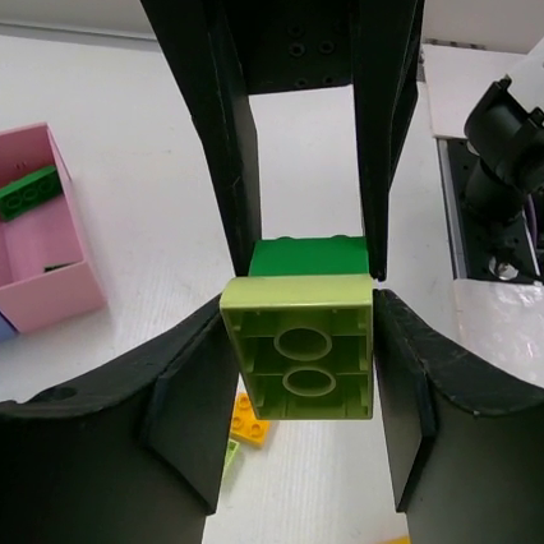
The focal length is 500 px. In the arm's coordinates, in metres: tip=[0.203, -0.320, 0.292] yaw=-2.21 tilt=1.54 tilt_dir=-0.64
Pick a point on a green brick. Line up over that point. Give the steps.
Green brick: at (299, 330)
Going straight down, the gripper lands at: (304, 298)
Error right in the image: about -0.001 m
Error up in the image: about -0.015 m
Image right, in the arm's axes = (cos(yaw), sin(yaw)) = (cos(-2.21), sin(-2.21)) = (-0.597, -0.803)
Image up, in the arm's axes = (-sin(yaw), cos(yaw)) = (0.803, -0.597)
Move = error right * image right + error up * image up = -0.001 * (-0.597, -0.803) + (-0.015) * (0.803, -0.597) = (-0.011, 0.010) m
New position = tip + move = (0.203, -0.320) + (-0.011, 0.010) = (0.192, -0.310) m
Distance to move = sqrt((-0.011)^2 + 0.010^2) = 0.015 m
Lined up to begin with (within 0.02 m)? 0.015 < 0.02, so yes
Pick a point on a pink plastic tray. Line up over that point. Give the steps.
Pink plastic tray: at (35, 298)
Going straight down, the gripper lands at: (304, 298)
Error right in the image: about -0.203 m
Error up in the image: about 0.123 m
Image right, in the arm's axes = (cos(yaw), sin(yaw)) = (cos(-2.21), sin(-2.21)) = (-0.597, -0.803)
Image up, in the arm's axes = (-sin(yaw), cos(yaw)) = (0.803, -0.597)
Move = error right * image right + error up * image up = -0.203 * (-0.597, -0.803) + 0.123 * (0.803, -0.597) = (0.220, 0.090) m
New position = tip + move = (0.203, -0.320) + (0.220, 0.090) = (0.423, -0.230) m
Distance to move = sqrt(0.220^2 + 0.090^2) = 0.238 m
Lined up to begin with (within 0.02 m)? 0.238 >= 0.02, so no
